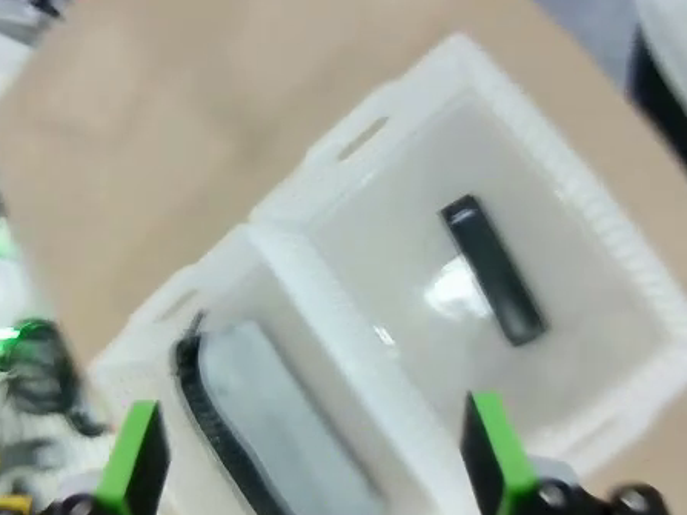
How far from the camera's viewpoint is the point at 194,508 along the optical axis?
1.482 ft

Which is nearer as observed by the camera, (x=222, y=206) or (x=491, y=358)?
(x=491, y=358)

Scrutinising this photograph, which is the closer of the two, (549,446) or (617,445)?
(617,445)

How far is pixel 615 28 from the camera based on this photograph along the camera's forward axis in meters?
1.144

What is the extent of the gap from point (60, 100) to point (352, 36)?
0.372m

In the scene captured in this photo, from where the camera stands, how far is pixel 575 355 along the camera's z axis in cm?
39.7

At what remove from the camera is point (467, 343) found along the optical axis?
1.400ft

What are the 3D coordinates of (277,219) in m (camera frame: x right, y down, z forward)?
(-0.052, -0.030, 0.435)

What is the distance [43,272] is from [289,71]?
0.373 metres

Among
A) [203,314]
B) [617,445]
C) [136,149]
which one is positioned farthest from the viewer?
[136,149]

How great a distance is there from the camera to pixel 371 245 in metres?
0.458

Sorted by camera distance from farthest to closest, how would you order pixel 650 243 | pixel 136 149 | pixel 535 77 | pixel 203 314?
pixel 136 149 > pixel 203 314 > pixel 535 77 > pixel 650 243

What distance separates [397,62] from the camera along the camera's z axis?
1.504ft

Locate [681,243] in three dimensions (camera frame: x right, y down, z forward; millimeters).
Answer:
(259, -10, 374)

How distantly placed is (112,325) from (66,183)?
17.8 cm

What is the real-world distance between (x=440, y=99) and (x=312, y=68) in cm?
12.7

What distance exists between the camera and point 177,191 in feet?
1.731

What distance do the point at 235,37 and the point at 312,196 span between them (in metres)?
0.200

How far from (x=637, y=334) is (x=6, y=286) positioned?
82.5cm

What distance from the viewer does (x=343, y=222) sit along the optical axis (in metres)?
0.467

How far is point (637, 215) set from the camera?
38.6 centimetres

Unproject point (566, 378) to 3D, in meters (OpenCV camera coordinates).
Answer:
(0.171, 0.093, 0.398)
